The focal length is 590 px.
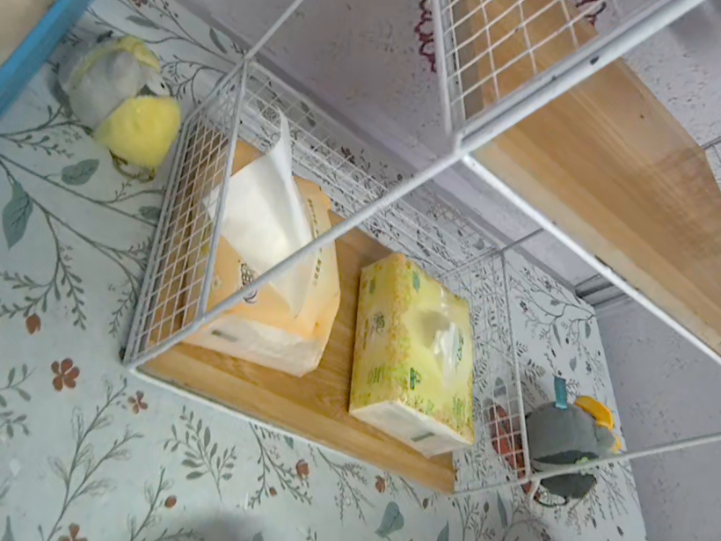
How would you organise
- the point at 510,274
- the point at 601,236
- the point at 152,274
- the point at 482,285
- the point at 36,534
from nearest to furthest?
the point at 601,236 → the point at 36,534 → the point at 152,274 → the point at 482,285 → the point at 510,274

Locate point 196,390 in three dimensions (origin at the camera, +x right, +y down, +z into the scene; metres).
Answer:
(-0.103, 0.068, 0.357)

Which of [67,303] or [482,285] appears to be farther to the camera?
[482,285]

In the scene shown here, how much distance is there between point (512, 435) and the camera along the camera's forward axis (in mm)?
619

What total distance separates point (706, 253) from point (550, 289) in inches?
18.83

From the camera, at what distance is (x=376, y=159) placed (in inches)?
24.51

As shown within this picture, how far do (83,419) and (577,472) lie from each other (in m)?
0.452

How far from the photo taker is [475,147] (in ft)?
0.631

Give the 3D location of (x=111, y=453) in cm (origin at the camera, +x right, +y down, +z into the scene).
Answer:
(-13.8, 9.4, 31.5)

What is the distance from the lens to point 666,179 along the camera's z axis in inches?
13.64

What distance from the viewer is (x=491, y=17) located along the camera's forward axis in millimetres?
224

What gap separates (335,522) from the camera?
416 mm

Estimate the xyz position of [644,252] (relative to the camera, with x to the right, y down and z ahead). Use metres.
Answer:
(0.118, -0.007, 0.262)

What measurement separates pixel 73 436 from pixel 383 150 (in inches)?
17.67

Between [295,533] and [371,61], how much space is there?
0.427 metres

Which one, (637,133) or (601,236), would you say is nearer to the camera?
(601,236)

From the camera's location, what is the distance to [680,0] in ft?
0.503

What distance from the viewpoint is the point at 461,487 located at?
530mm

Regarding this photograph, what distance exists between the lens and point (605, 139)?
292mm

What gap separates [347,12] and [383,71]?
0.074 metres

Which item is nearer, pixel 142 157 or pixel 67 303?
pixel 67 303

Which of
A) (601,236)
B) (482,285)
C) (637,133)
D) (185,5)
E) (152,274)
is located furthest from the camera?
(482,285)

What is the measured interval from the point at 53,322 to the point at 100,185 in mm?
97
